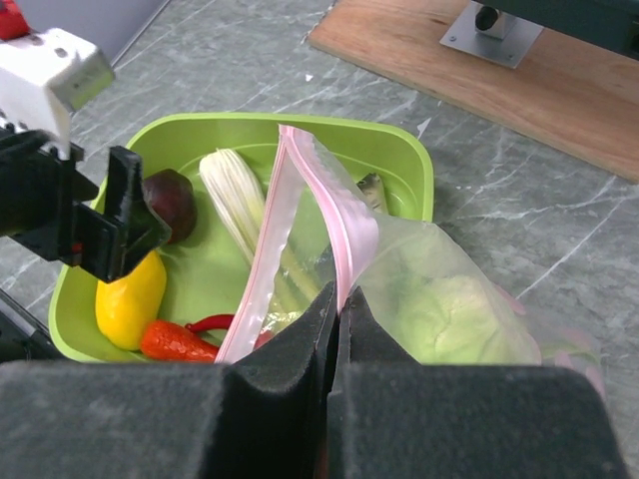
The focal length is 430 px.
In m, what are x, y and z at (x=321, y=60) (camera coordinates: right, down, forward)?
(0.004, -0.240, 0.579)

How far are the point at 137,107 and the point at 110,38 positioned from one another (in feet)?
0.641

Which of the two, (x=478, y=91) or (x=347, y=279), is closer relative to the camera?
(x=347, y=279)

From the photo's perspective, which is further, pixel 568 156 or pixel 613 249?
pixel 568 156

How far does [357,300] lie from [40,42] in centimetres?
26.9

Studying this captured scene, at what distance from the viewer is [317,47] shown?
59.0 cm

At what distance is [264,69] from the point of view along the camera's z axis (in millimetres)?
604

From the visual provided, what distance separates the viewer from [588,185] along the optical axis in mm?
407

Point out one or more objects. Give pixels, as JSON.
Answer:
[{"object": "clear bag", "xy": [397, 259]}, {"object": "pale green cabbage", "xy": [447, 309]}]

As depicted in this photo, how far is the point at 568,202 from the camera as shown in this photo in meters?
0.406

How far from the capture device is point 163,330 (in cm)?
44.6

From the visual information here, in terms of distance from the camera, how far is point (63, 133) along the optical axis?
283 millimetres

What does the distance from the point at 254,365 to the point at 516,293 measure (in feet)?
1.208

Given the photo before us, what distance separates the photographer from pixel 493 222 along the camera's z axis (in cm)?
42.2

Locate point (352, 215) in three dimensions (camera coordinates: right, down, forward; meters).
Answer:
(0.011, -0.008, 0.136)

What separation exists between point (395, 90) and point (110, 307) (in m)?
0.400

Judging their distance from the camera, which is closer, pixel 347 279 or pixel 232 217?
pixel 347 279

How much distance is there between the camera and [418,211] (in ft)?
1.345
